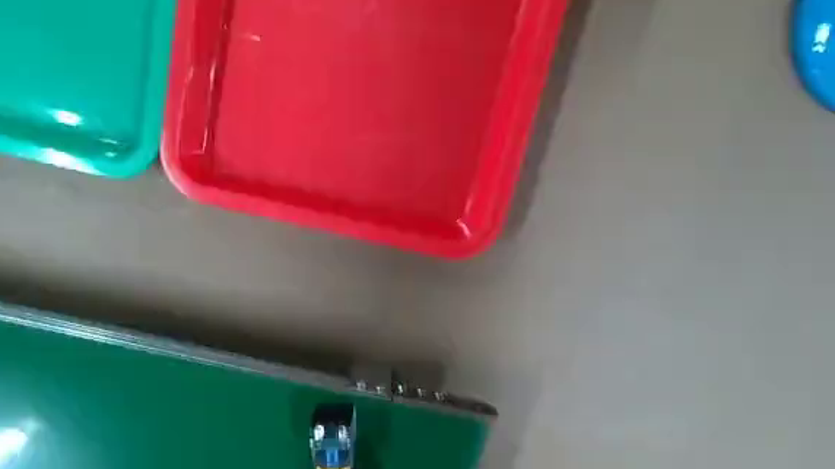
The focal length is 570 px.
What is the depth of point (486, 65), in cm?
42.2
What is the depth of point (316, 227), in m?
0.433
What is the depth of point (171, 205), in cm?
46.4
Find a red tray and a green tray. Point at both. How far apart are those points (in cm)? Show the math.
Red tray: at (356, 97), depth ≈ 43.3 cm
Green tray: at (25, 401), depth ≈ 44.5 cm
Gap in the image plane ≈ 35.3 cm
Depth gap = 44.5 − 43.3 = 1.2 cm
Straight-line distance = √(gap in the image plane² + depth gap²) = √(35.3² + 1.2²) = 35.3 cm
